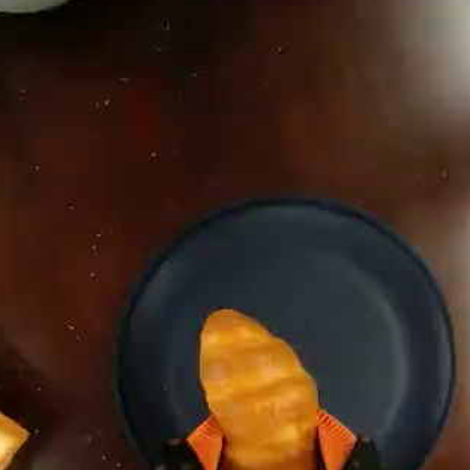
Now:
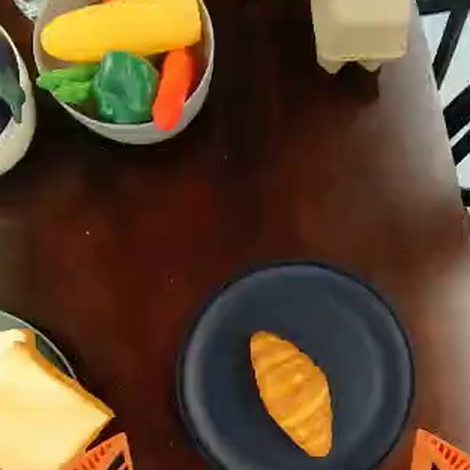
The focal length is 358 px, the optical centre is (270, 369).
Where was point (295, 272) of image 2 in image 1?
[281, 214]
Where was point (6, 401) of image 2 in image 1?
out of view
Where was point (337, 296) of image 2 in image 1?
[345, 250]
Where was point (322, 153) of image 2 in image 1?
[321, 18]
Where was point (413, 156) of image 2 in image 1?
[464, 22]
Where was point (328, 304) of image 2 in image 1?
[331, 262]
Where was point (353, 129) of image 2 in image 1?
out of view
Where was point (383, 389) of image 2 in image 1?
[409, 383]
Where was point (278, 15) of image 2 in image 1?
out of view
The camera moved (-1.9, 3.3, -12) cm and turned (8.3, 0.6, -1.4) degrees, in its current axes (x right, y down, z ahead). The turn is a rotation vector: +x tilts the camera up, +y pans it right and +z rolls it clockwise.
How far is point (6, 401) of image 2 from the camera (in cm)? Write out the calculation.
In image 1: out of view, so can't triangulate
Depth ≈ 34.2 cm
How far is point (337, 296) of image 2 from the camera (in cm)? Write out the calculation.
In image 1: (345, 250)
Lens distortion: small
Corrected for the turn = (345, 250) rotated by (-8.3, -0.6, 1.4) degrees = (341, 307)
Shift in y = 307 - 296 = 11 px
Pixels from centre = 307 - 369 = -62 px
Depth = (focal length × move down - pixels from centre × move ahead) / shift = (358 × 3.3 - (-62) × (-12)) / 11 = (1181.4 - 744) / 11 = 437.4 / 11 = 39.8 cm
